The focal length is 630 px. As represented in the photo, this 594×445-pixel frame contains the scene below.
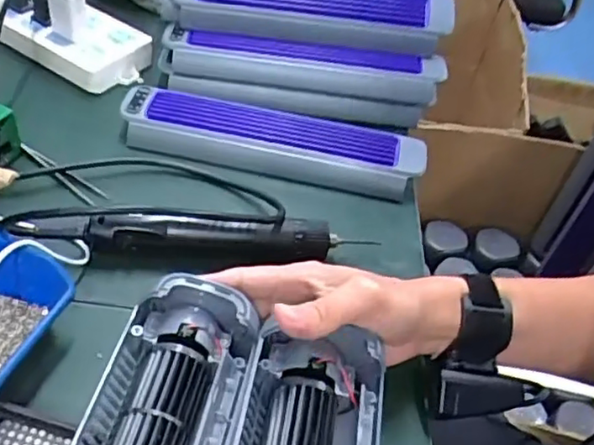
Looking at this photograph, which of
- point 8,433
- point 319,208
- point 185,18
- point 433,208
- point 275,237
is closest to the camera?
point 8,433

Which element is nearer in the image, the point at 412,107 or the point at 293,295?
the point at 293,295

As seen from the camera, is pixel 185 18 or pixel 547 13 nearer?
pixel 185 18

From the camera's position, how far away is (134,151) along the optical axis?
61.0cm

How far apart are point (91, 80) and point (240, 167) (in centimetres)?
20.7

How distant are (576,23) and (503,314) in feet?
5.256

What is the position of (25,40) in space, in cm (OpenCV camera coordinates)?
(-30.5, -20.5, 68.8)

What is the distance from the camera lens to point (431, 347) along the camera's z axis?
1.500 ft

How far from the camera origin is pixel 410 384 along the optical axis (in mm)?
456

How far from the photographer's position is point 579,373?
457 mm

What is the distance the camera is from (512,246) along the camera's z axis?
120.0cm

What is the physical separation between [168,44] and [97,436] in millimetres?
442

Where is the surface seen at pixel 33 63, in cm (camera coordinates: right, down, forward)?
(-30.2, -18.3, 70.1)

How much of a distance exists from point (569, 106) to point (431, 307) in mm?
1624

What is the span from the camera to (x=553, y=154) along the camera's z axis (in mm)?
1123

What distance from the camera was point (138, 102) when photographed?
62.9 centimetres

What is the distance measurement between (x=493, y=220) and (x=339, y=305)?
2.866 ft

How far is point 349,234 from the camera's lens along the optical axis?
553 millimetres

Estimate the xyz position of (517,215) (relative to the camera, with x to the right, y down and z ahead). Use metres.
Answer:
(0.404, -0.013, 1.191)

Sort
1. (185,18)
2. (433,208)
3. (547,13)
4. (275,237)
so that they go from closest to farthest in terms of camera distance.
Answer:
(275,237), (185,18), (433,208), (547,13)

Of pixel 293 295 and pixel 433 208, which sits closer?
pixel 293 295

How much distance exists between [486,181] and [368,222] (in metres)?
0.622

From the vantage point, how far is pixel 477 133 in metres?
1.078
